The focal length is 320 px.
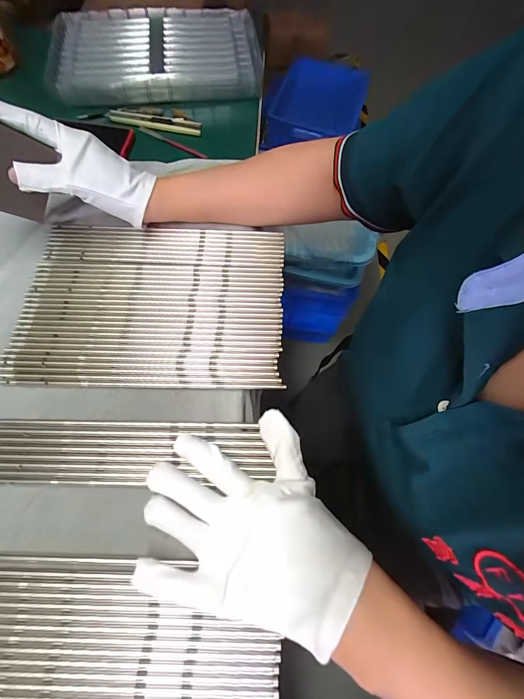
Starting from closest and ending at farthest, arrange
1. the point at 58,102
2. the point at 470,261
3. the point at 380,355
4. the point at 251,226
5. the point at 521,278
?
the point at 521,278 < the point at 470,261 < the point at 380,355 < the point at 251,226 < the point at 58,102

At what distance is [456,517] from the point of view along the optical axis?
0.200 metres

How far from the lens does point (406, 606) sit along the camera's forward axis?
18.9 cm

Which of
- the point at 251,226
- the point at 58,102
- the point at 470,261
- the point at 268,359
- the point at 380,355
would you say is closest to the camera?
the point at 470,261

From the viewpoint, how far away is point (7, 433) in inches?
10.29

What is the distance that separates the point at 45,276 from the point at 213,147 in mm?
324

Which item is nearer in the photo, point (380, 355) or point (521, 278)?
point (521, 278)

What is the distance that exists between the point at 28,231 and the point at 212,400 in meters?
0.278

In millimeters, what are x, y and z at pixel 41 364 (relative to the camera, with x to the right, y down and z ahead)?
(-203, 13, 283)

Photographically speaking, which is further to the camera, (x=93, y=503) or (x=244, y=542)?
(x=93, y=503)

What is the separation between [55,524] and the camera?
9.59 inches

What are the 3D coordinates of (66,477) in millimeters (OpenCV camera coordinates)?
(-159, 103, 253)

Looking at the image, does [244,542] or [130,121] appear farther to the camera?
[130,121]

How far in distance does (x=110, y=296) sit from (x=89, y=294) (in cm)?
2.1

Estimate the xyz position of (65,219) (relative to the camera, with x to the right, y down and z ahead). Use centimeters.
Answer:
(-22.0, -14.5, 33.8)

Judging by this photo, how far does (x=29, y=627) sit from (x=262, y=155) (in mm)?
433

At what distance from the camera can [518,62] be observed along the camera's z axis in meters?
0.166

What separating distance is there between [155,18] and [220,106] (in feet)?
0.515

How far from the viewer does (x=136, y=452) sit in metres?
0.264

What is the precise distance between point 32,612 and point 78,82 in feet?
1.850

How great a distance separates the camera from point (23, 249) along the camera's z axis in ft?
1.057

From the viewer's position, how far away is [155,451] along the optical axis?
10.43 inches

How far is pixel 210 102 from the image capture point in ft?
1.378
